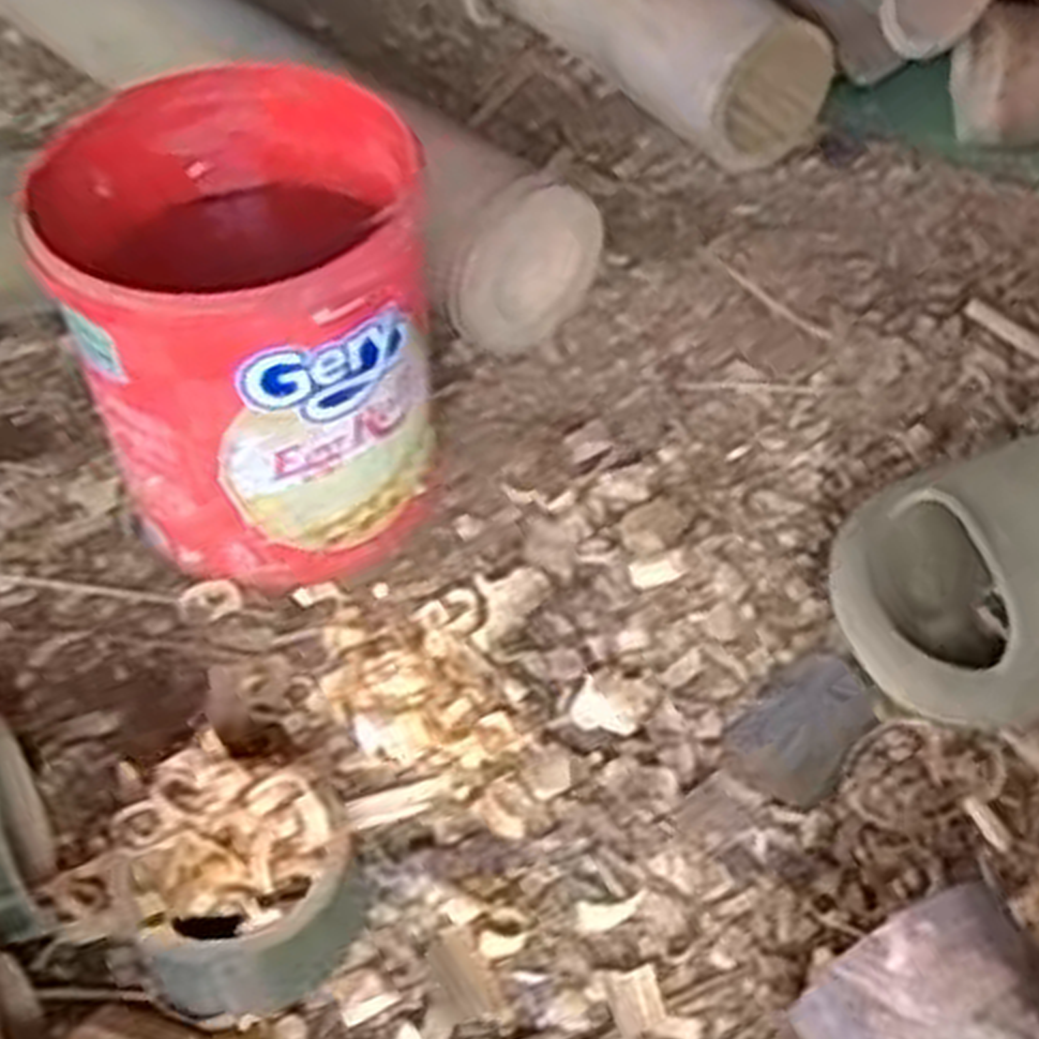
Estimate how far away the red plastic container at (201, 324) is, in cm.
58.1
